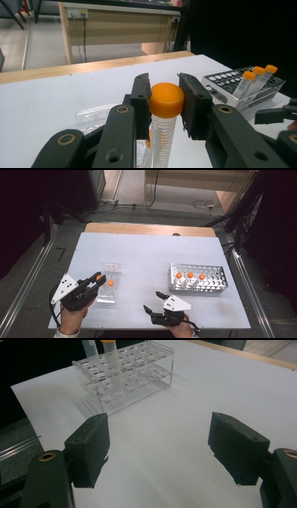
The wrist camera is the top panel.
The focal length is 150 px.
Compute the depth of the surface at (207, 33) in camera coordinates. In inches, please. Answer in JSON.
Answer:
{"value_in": 55.9}
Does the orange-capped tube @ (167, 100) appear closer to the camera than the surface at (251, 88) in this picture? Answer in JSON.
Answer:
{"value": true}
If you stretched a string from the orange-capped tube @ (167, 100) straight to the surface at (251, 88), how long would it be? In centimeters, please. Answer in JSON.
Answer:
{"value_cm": 34.1}
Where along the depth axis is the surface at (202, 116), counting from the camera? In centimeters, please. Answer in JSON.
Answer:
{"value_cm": 7.9}
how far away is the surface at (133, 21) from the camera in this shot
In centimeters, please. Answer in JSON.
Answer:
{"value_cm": 163.1}
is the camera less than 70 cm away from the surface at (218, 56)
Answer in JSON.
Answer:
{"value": false}
